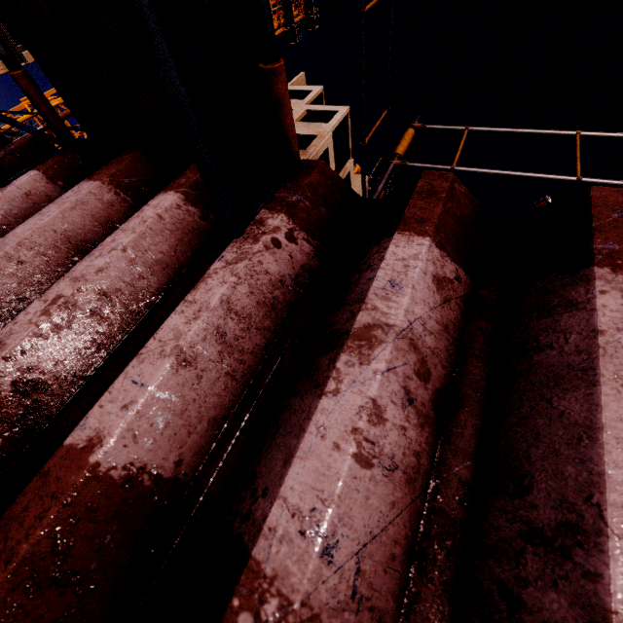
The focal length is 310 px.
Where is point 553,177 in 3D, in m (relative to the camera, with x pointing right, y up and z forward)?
(1.28, 0.71, 1.65)

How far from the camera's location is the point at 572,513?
0.52m

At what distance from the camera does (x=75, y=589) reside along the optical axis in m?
0.60

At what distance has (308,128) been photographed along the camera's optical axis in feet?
75.7

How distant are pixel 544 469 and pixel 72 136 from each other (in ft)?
8.24

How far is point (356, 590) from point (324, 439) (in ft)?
0.80

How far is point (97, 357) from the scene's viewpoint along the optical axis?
100 cm

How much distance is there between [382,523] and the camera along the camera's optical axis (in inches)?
23.3

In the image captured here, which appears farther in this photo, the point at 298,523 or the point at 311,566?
the point at 298,523

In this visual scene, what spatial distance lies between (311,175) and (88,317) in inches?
36.9

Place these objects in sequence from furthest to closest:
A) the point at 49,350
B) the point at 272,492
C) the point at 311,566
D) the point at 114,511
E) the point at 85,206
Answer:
1. the point at 85,206
2. the point at 49,350
3. the point at 114,511
4. the point at 272,492
5. the point at 311,566

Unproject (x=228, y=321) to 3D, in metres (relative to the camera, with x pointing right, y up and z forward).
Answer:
(-0.24, -0.03, 0.90)

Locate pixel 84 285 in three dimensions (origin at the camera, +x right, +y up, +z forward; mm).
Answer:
(-752, 85, 1030)

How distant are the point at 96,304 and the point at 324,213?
86 centimetres

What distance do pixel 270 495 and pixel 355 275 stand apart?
2.08ft

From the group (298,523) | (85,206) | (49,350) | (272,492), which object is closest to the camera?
(298,523)

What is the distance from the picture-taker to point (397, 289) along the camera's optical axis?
823 mm

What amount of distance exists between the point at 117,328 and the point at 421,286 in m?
0.98

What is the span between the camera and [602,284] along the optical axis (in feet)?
2.44

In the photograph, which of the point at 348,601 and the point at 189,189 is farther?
the point at 189,189

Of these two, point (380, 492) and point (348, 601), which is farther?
point (380, 492)

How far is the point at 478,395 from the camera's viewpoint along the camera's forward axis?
2.53ft

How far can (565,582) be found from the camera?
481mm
